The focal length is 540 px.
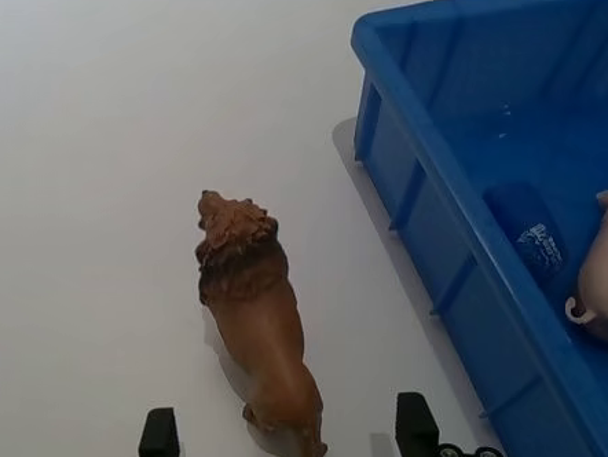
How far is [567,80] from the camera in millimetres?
310

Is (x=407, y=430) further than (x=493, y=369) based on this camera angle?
No

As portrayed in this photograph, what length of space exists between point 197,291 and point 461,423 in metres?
0.122

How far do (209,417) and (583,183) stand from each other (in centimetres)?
21.8

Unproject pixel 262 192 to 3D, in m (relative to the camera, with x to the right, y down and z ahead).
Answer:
(-0.022, -0.018, 0.275)

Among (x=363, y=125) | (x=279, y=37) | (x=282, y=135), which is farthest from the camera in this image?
(x=279, y=37)

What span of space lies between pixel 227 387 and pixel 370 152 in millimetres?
135

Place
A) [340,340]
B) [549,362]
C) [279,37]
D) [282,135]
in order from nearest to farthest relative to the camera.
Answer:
[549,362] → [340,340] → [282,135] → [279,37]

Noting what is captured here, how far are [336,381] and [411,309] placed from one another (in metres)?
0.049

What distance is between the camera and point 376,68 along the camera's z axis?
22.1 cm

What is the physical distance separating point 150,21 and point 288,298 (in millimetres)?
247

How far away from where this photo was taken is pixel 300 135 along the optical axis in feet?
0.983

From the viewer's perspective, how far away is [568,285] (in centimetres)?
24.7

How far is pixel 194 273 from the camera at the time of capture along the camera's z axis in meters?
0.245

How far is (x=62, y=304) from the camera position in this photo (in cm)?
22.9

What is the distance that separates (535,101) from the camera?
314 mm

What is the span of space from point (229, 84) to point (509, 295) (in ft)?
0.692

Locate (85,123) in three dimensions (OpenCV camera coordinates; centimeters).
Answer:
(-11.9, -5.8, 28.9)

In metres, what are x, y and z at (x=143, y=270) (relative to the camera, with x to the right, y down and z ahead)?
(-0.073, 0.019, 0.243)

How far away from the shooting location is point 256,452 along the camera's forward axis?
20.5 centimetres

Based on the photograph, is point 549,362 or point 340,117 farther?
point 340,117

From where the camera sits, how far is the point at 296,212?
0.270m

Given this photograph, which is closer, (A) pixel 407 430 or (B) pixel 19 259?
(A) pixel 407 430
